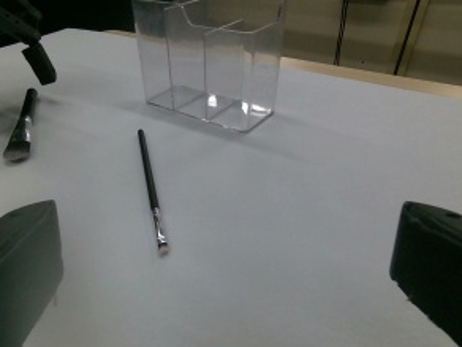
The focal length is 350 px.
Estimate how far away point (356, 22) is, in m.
1.30
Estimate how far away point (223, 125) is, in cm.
31.3
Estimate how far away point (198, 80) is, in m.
0.30
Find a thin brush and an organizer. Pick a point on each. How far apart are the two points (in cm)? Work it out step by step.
Thin brush: at (16, 152), depth ≈ 28.1 cm
Organizer: at (209, 41), depth ≈ 27.4 cm
Difference across the image ≈ 18.1 cm
Depth difference = 28.1 - 27.4 = 0.7 cm
Straight-line distance = √(difference across the image² + depth difference²) = √(18.1² + 0.7²) = 18.1 cm
